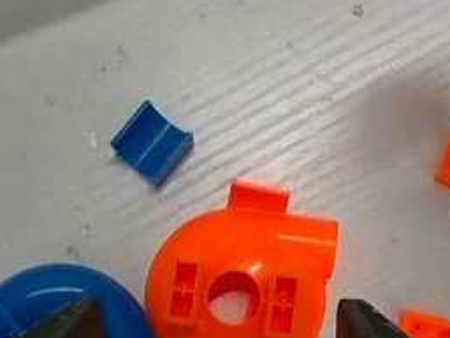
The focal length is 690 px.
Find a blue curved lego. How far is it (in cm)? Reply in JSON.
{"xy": [152, 145], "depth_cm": 18.3}
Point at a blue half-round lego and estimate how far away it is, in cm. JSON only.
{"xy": [46, 289], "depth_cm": 16.8}
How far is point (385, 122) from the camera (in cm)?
19.2
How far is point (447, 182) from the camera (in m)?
0.188
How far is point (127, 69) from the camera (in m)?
0.192
